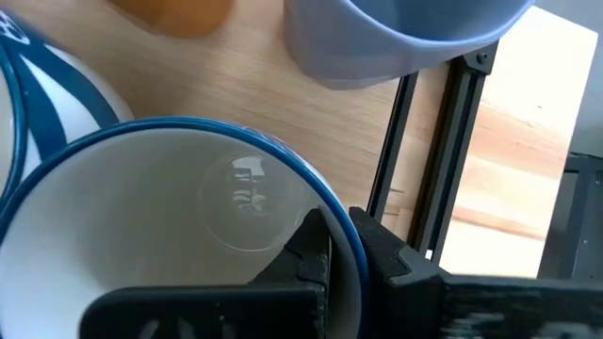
depth of the point at 384,134 relative to the point at 357,22, how much more
a. 1.9 inches
b. 4.1 inches
Answer: b. 4.1 inches
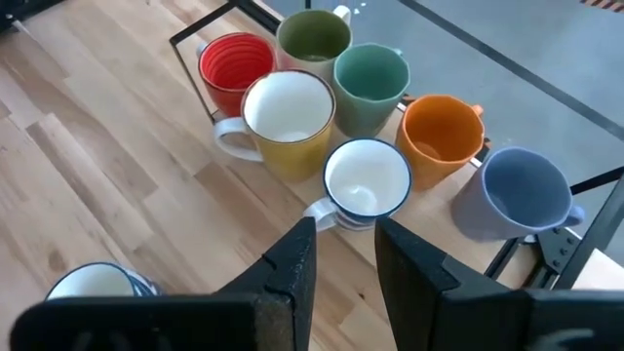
depth of the point at 585,44 relative to the point at 278,220, how much more
a. 51.9 inches
b. 84.9 inches
c. 31.7 inches
d. 138.8 inches
Answer: a. 51.9 inches
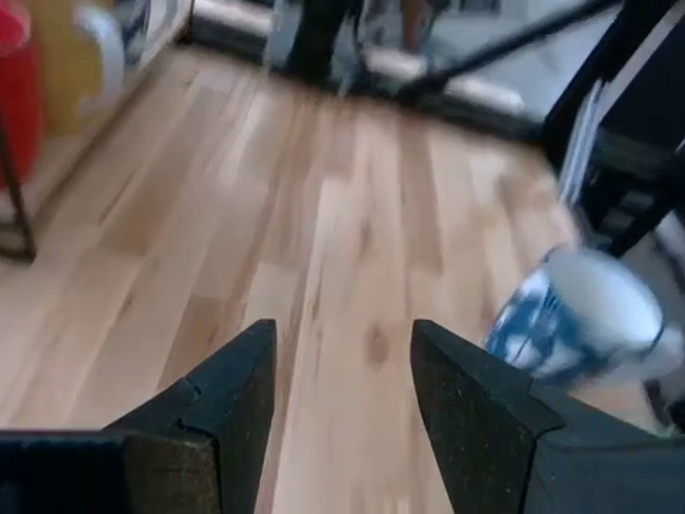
depth of the point at 406,149 relative to the point at 406,420, how much more
a. 44.5 inches
b. 21.3 inches
c. 10.2 inches
Answer: c. 10.2 inches
